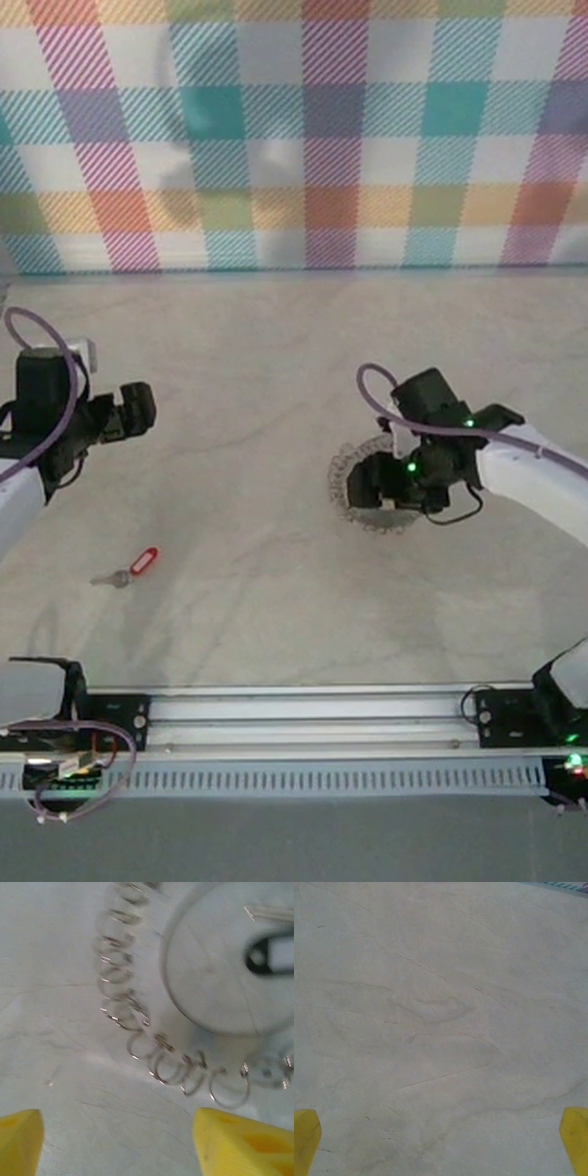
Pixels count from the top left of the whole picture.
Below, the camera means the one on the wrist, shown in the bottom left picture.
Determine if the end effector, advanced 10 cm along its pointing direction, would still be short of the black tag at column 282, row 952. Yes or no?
no
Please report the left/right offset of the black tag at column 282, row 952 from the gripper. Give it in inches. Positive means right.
3.3
